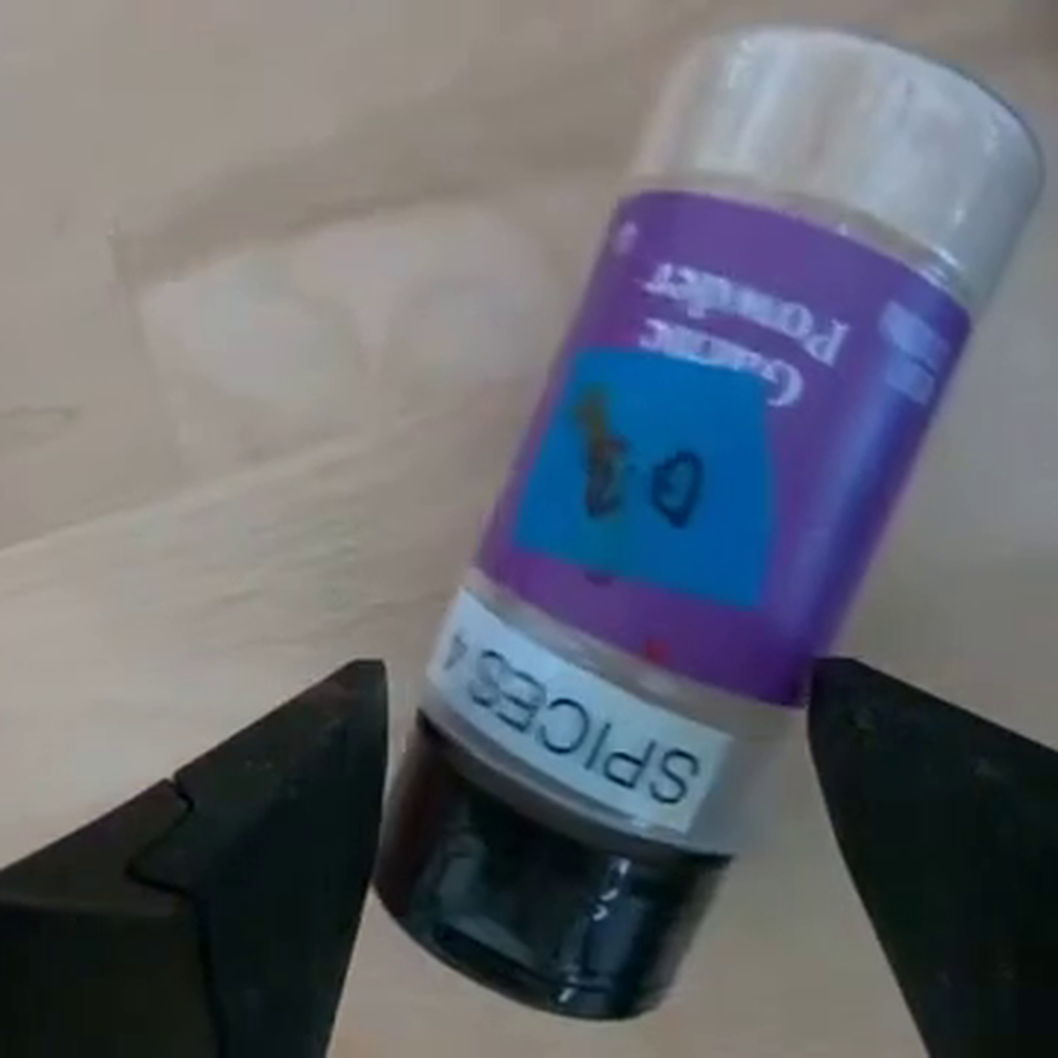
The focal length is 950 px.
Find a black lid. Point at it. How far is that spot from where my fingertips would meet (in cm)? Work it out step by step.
Where the fingertips would meet: at (596, 698), depth ≈ 10.9 cm
Black lid: at (553, 906), depth ≈ 10.2 cm
Forward = object depth - fingertip depth = 10.2 - 10.9 = -0.7 cm
Right of the fingertips ≈ -0.5 cm
Down from the fingertips ≈ 2.1 cm
Straight-line distance = sqrt(forward^2 + right^2 + down^2) = sqrt((-0.7)^2 + (-0.5)^2 + 2.1^2) = 2.3 cm
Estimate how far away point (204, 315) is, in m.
0.155
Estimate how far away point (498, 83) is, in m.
0.146
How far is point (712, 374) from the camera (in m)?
0.100
